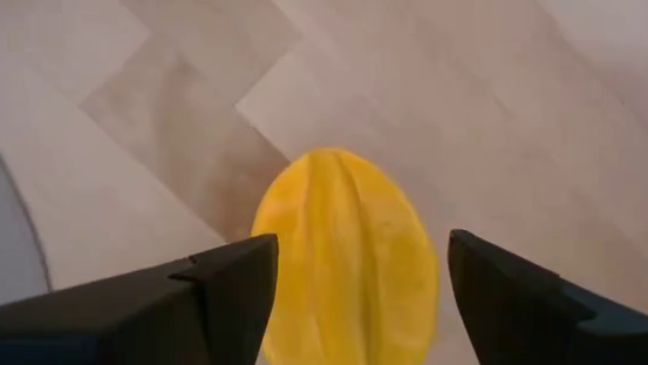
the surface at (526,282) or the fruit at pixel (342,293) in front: the surface at (526,282)
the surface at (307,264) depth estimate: 13.4 centimeters
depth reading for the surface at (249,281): 8.7 centimeters
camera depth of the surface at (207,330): 6.9 centimeters
